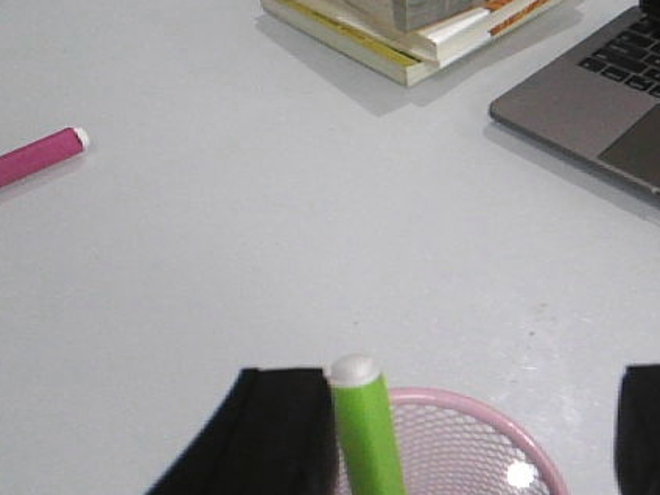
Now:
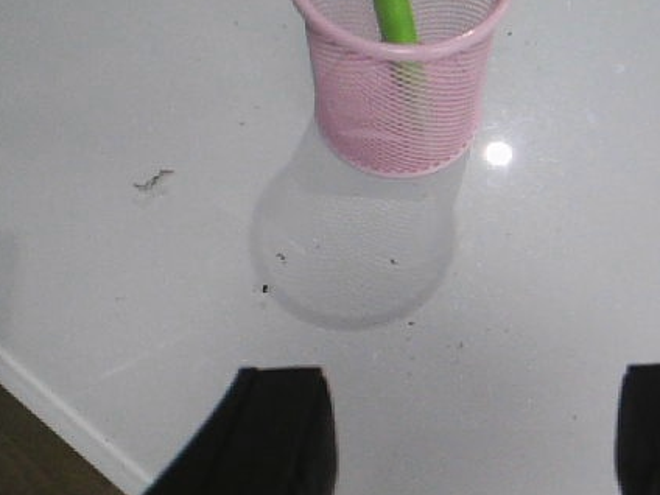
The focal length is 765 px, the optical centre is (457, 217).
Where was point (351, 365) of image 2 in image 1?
out of view
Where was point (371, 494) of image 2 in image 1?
out of view
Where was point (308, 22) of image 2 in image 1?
out of view
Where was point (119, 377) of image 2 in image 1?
out of view
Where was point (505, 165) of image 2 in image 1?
out of view
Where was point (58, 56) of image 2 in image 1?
out of view
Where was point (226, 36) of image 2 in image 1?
out of view
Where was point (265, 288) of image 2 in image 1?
out of view
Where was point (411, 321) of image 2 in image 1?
out of view
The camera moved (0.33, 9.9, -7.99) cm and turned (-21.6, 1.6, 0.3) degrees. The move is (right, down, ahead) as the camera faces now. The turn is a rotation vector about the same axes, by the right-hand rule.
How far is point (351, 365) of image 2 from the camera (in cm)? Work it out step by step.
Match in image 1: out of view, so can't triangulate
Depth by eye ≈ 32.0 cm
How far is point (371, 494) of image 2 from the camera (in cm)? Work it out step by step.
Match in image 1: out of view, so can't triangulate
Depth by eye ≈ 29.8 cm
